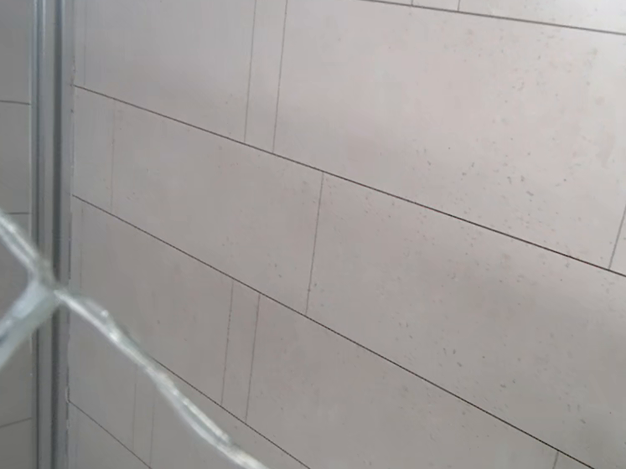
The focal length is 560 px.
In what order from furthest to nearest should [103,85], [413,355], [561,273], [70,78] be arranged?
1. [70,78]
2. [103,85]
3. [413,355]
4. [561,273]

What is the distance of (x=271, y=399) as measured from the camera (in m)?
0.527

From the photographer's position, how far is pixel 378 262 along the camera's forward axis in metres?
0.421

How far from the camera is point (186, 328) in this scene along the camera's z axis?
610 millimetres

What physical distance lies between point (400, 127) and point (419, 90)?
0.092ft

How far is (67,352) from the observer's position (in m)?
0.799

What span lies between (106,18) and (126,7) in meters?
0.038

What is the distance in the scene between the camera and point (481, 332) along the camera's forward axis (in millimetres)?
365

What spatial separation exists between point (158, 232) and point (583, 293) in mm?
440

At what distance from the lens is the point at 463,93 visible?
1.166 feet

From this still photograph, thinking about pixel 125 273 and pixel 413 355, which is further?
pixel 125 273

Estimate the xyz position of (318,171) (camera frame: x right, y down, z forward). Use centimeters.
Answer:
(0.8, -4.5, 45.4)

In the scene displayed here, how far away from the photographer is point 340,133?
0.433 metres

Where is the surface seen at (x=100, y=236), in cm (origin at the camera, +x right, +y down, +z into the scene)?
(-23.1, 0.5, 70.7)

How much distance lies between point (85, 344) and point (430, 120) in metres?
0.561

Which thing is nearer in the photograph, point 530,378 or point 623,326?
point 623,326

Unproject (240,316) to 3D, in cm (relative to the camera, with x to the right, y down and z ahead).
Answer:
(-6.2, 7.3, 54.5)

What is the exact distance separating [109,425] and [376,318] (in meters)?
0.460

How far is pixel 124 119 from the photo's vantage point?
64.1 centimetres

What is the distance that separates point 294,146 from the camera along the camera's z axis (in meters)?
0.470

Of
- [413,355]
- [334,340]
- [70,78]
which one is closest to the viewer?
[413,355]
